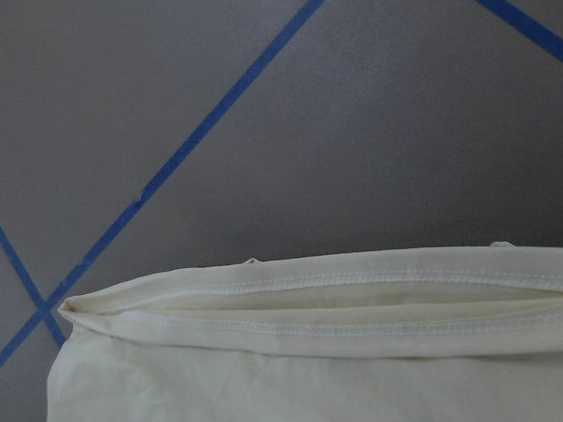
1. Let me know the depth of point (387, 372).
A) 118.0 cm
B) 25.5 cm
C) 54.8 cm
B
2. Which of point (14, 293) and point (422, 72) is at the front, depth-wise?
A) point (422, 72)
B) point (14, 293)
A
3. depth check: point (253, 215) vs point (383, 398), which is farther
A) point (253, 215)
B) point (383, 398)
A
